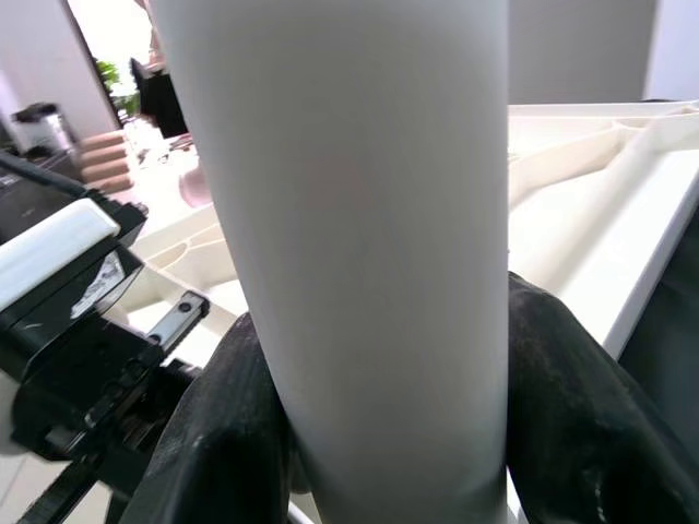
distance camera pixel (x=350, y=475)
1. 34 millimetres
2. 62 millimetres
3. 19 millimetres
2
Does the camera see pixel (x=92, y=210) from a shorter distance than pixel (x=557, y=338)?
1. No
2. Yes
1
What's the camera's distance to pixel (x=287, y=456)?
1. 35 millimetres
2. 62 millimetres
2
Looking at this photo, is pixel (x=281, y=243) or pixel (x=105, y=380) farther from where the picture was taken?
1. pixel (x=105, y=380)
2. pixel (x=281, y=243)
1
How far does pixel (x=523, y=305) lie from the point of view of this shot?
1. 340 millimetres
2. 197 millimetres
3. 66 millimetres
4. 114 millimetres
3
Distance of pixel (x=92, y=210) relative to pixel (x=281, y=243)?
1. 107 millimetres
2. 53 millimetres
1
